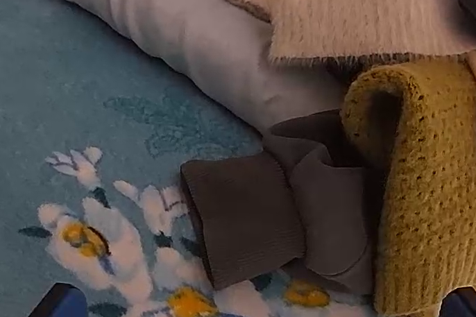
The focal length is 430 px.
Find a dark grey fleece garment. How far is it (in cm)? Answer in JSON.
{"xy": [296, 207], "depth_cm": 22.9}
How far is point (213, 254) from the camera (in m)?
0.221
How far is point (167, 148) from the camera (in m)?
0.273
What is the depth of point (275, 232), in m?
0.226
